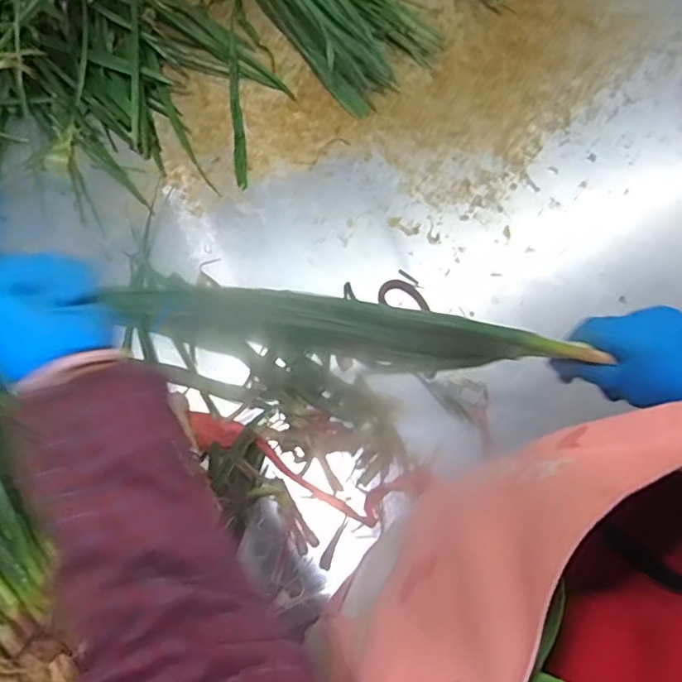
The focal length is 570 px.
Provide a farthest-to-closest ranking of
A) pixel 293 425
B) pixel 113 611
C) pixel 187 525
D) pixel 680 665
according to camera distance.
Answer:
1. pixel 293 425
2. pixel 187 525
3. pixel 113 611
4. pixel 680 665

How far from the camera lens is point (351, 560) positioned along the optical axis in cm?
58.1

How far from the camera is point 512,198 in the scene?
2.326 feet

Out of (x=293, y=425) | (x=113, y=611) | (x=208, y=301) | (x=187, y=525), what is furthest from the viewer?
(x=293, y=425)

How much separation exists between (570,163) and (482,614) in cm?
64.6

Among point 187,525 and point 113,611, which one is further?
point 187,525

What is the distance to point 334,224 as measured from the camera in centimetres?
70.7

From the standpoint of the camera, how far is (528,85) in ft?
2.48

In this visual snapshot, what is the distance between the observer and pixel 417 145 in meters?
0.74

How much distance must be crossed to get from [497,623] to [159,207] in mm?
644

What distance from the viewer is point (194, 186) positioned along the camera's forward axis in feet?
2.40

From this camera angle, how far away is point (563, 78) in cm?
76.2

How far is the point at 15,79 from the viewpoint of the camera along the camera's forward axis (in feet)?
2.44

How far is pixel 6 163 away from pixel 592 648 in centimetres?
81.8

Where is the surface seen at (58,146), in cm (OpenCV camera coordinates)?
(-36.7, -25.3, 73.9)

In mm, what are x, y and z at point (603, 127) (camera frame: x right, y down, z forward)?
(338, -274, 733)

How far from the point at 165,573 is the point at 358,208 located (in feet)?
1.67

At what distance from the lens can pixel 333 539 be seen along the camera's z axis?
603mm

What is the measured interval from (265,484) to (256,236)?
0.988 ft

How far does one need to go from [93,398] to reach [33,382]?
34 mm

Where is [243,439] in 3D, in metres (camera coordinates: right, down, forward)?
(-0.105, 0.106, 0.615)

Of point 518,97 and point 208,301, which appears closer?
point 208,301
